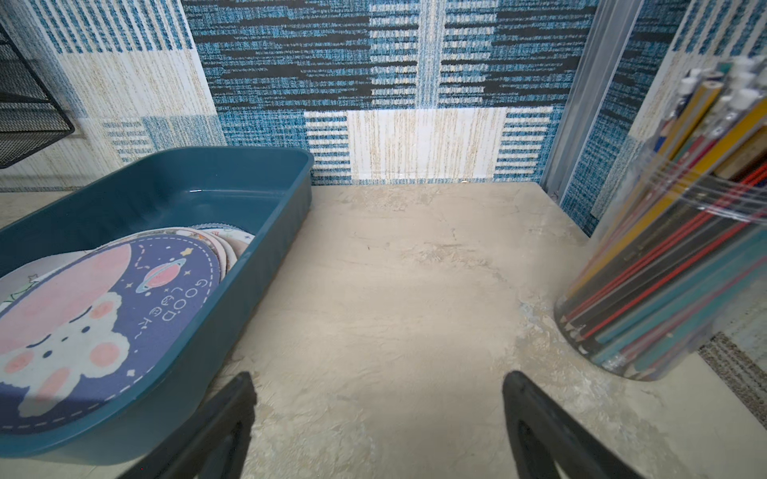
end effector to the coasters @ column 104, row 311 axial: 0.11 m.
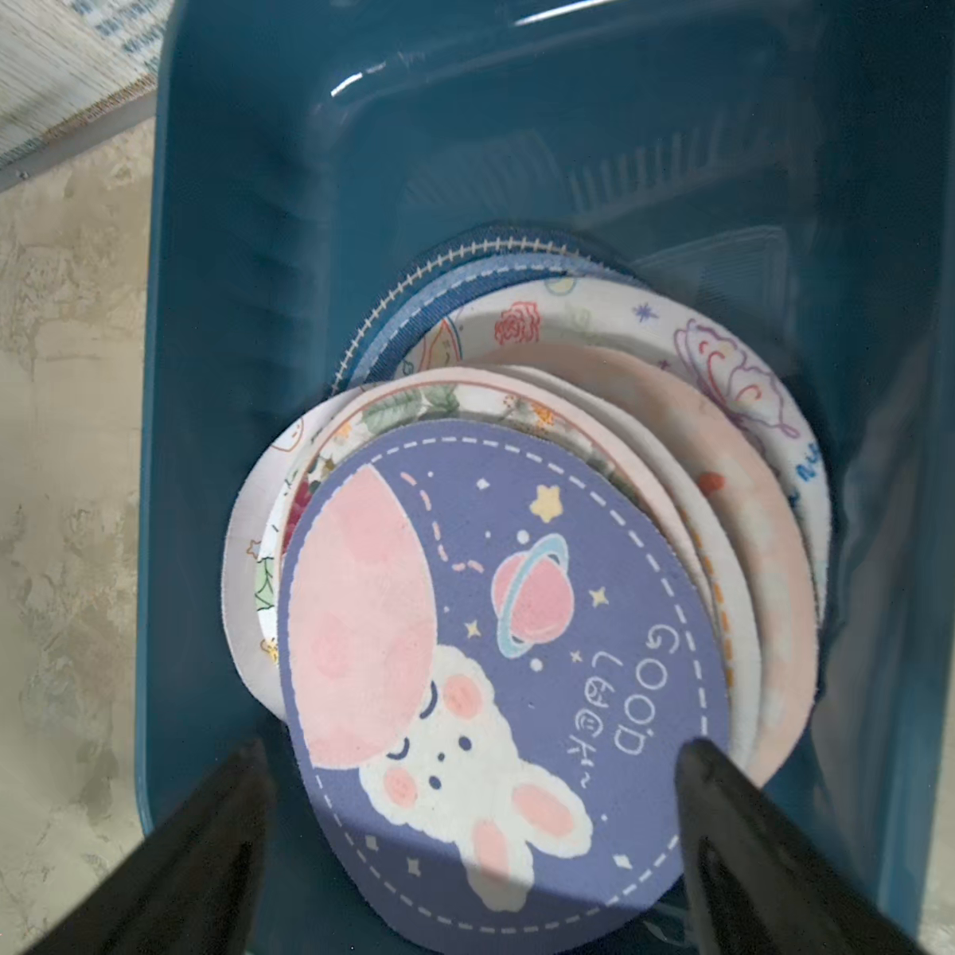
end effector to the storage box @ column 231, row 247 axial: 0.19 m.
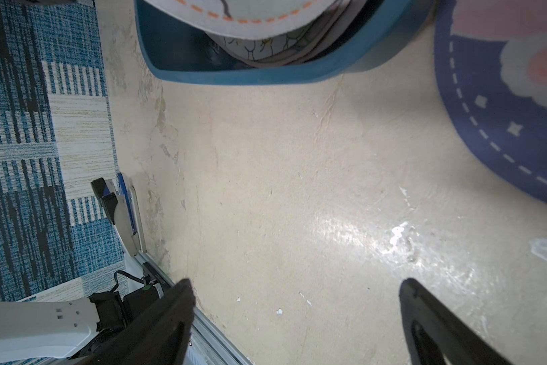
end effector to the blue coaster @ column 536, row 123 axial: 0.04 m.
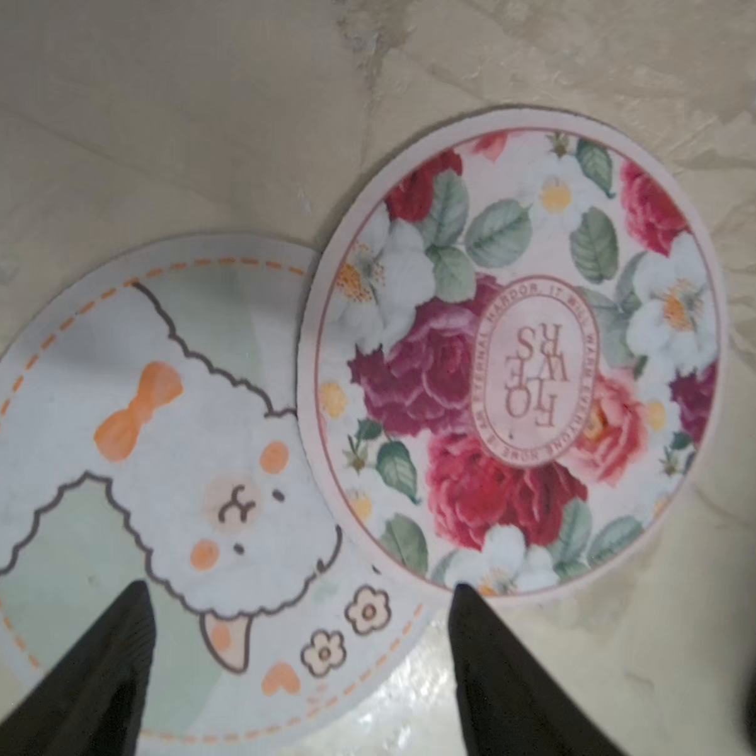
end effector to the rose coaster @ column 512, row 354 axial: 0.08 m.
